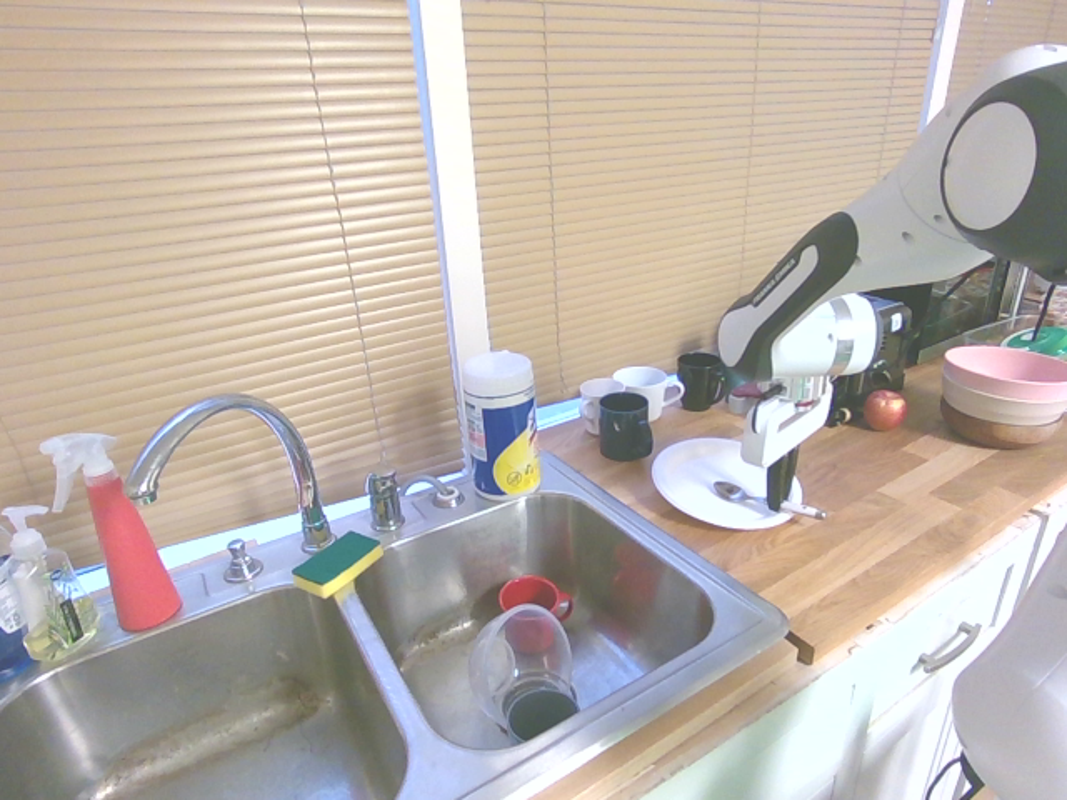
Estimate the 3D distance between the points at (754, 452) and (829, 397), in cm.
18.6
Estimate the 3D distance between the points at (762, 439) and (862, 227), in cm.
32.3
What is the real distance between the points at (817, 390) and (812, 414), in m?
0.08
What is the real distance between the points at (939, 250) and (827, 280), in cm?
9.1
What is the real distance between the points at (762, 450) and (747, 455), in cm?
2.2
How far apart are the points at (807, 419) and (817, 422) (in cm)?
4.0
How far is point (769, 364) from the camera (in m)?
0.73
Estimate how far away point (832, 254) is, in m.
0.58
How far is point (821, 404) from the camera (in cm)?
93.1
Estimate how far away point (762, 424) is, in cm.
82.1
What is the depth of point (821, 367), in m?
0.74
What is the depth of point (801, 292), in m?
0.63
